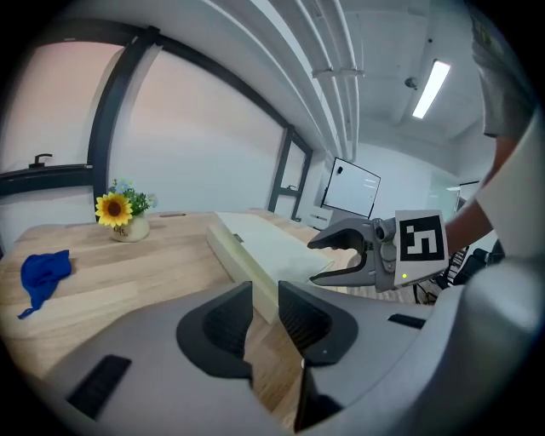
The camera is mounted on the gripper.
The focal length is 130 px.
How far off is pixel 233,258 from whoever took this picture? Reply in plain English.
About 26.0 cm from the camera.
What's the distance from my viewpoint to pixel 370,192? Reply in plain English.
217.2 cm.
Where along the depth axis is pixel 242,274, counting from the camera? Reply in plain English.
The depth is 23.7 cm.
Tell me the distance from the viewpoint to pixel 210,221. Reply in plain English.
It's roughly 55.5 cm from the lens.
